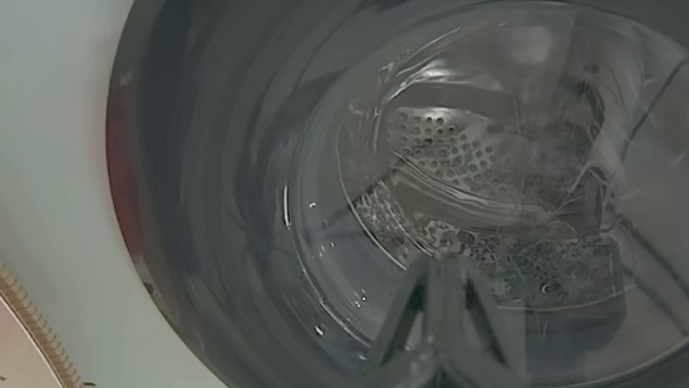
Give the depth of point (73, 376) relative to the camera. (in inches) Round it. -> 19 in.
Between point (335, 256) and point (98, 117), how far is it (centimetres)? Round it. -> 17 cm.
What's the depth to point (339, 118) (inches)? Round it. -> 15 in.
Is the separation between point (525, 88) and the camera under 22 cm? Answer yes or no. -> No.
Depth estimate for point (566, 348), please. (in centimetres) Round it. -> 45 cm.
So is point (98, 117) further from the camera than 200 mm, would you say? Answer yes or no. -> Yes.
